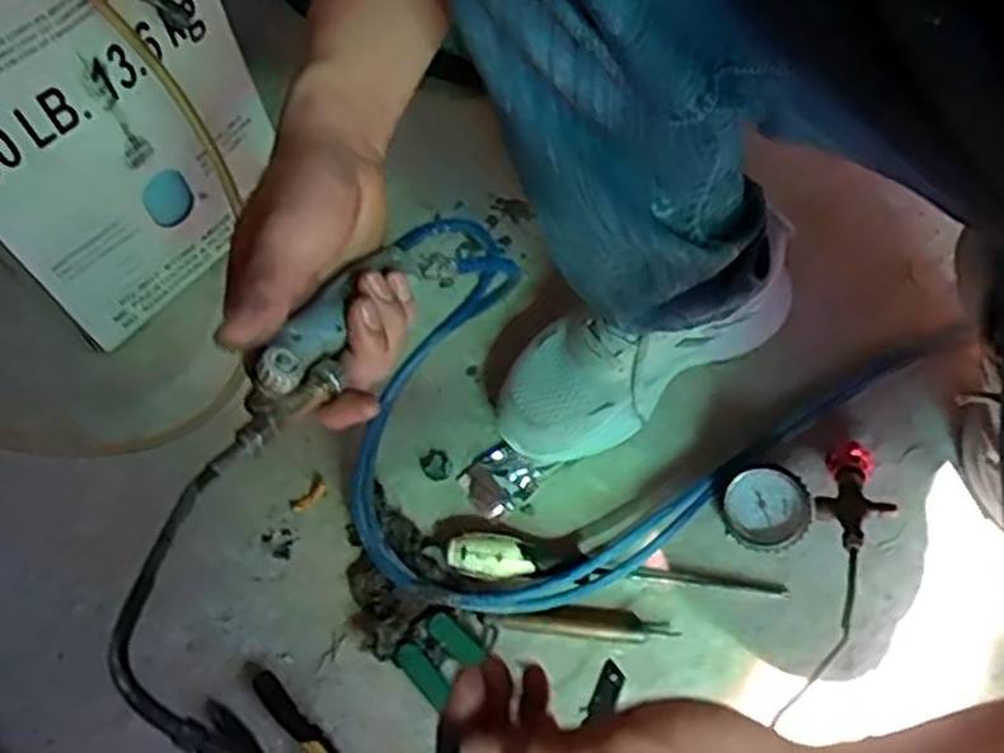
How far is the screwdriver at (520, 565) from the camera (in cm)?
63.4
